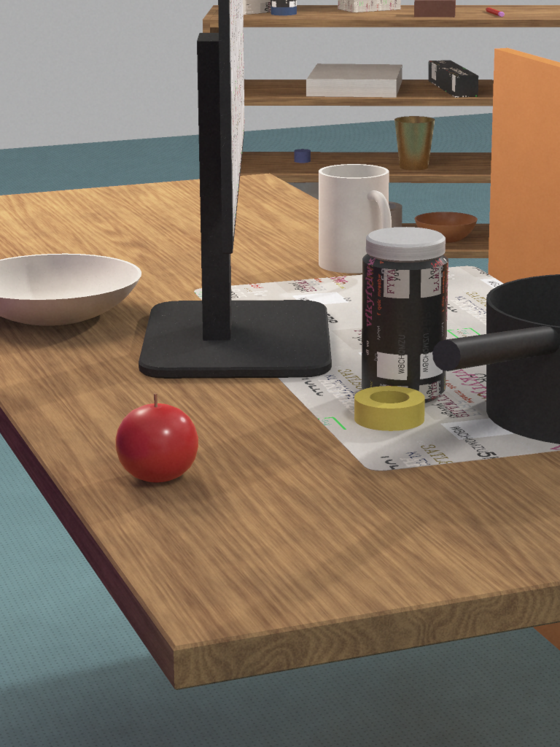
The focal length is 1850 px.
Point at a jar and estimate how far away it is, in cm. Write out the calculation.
Location: (404, 309)
Edges: (403, 386), (406, 226)
Apparent size = sqrt((406 - 403)**2 + (386 - 226)**2) = 160 px
Real size ~ 13.4 cm
Depth = focal length * real size / apparent size = 1850 * 13.4 / 160 = 154.9 cm
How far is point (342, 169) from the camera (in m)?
1.98
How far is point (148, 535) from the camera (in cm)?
127.5
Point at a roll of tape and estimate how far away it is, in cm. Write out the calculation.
Location: (389, 408)
Edges: (354, 408), (424, 408)
Apparent size = 424 - 354 = 70 px
Real size ~ 5.5 cm
Depth = focal length * real size / apparent size = 1850 * 5.5 / 70 = 145.4 cm
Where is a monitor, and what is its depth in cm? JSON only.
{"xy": [247, 324], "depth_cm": 173.0}
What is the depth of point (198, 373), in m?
1.60
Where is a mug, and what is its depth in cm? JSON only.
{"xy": [350, 213], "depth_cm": 192.6}
